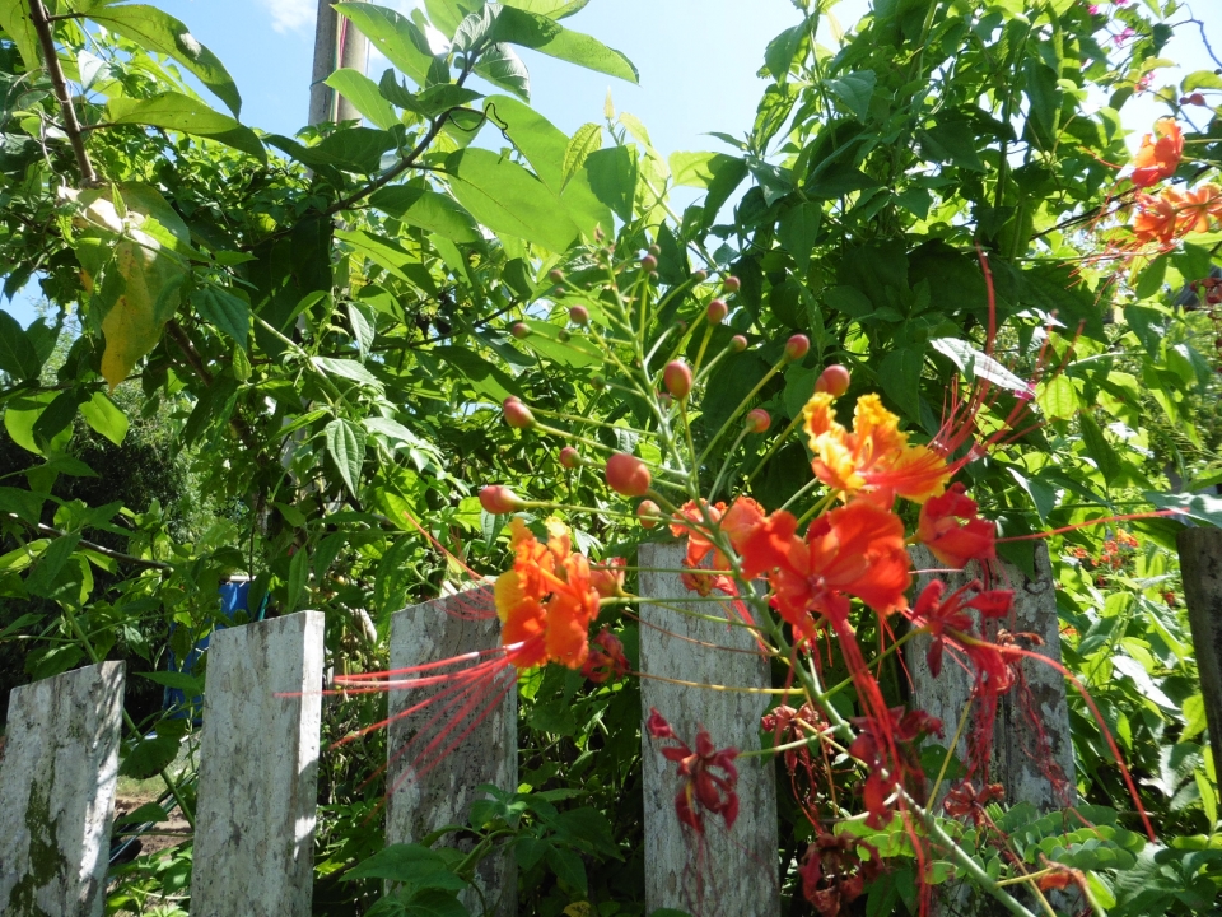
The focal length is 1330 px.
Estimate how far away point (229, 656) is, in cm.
102.5
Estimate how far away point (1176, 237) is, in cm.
100.6
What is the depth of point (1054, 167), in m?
1.013
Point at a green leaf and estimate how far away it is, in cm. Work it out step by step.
Position in the image: (185, 120)
Edge pixels: (110, 101), (266, 150)
Span in pixels = √((266 − 110)² + (150 − 101)²) = 164 px
Real span ≈ 12.0 cm
Distance = focal length × real span ÷ span in pixels = 1330 × 12.0 ÷ 164 = 97.3 cm
